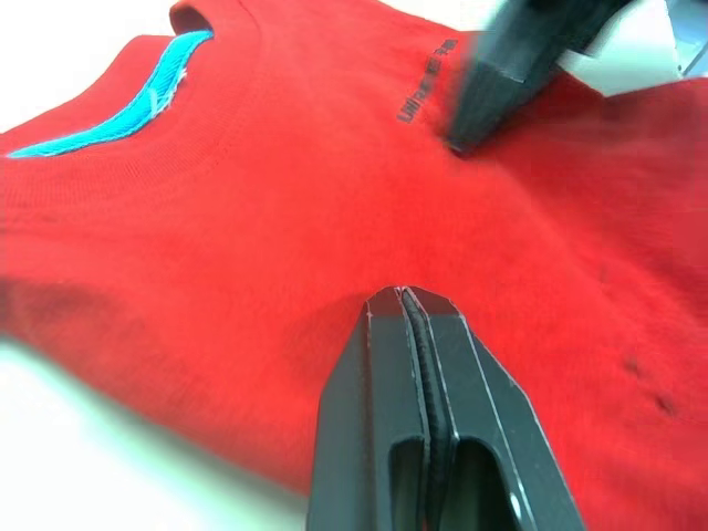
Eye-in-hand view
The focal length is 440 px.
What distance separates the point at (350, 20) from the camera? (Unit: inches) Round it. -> 7 in.
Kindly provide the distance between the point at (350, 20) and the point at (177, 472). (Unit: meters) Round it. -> roughly 0.17 m
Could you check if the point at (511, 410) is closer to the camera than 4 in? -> yes
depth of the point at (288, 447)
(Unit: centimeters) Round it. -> Looks like 8 cm.
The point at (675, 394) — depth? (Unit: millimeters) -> Approximately 91 mm.
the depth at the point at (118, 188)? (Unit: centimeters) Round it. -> Its depth is about 12 cm.
